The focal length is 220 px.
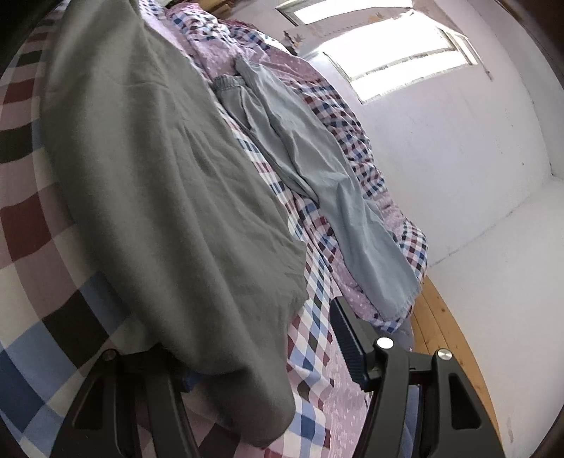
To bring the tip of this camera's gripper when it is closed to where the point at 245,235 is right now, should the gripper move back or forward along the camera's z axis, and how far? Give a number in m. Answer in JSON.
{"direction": "forward", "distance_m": 0.075}

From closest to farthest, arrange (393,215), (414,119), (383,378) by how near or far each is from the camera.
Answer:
(383,378) < (393,215) < (414,119)

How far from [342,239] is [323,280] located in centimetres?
22.5

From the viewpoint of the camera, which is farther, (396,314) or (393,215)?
(393,215)

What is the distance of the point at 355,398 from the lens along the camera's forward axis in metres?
0.298

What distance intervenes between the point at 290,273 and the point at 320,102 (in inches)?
27.52

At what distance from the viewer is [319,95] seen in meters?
0.677

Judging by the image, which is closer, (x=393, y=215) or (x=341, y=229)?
(x=341, y=229)

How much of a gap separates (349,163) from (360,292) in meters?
0.439

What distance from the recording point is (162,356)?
65 millimetres

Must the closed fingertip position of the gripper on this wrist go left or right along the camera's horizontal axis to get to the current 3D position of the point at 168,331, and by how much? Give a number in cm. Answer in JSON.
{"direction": "left", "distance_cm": 4.0}

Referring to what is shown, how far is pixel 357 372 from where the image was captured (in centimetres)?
7.0

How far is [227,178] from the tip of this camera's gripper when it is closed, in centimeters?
16.1

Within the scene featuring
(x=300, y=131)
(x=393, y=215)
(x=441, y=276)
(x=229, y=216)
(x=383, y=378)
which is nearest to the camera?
(x=383, y=378)

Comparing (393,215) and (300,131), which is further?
(393,215)

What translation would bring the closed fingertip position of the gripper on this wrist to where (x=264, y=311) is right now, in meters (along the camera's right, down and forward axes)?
(-0.011, 0.012, 0.025)

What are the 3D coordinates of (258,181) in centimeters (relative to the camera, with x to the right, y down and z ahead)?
(-2.7, -8.7, 28.7)

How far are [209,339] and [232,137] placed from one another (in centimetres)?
27.0

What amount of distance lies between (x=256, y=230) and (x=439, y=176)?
137.9 cm

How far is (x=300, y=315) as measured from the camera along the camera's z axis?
27.9 cm

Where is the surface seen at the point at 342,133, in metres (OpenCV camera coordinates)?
(0.245, -0.425, 0.727)

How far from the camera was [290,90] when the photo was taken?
1.939ft

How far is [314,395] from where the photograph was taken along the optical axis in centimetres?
20.8

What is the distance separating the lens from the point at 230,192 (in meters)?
0.220

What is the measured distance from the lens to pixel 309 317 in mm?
301

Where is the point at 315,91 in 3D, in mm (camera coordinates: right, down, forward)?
(142, -588, 672)

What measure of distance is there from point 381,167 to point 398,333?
0.909 m
